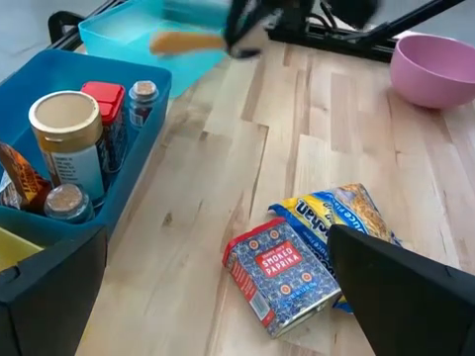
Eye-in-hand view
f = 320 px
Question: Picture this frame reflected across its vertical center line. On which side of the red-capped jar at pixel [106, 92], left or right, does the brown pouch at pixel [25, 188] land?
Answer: right

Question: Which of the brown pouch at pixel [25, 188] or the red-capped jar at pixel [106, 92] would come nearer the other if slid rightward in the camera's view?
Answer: the brown pouch

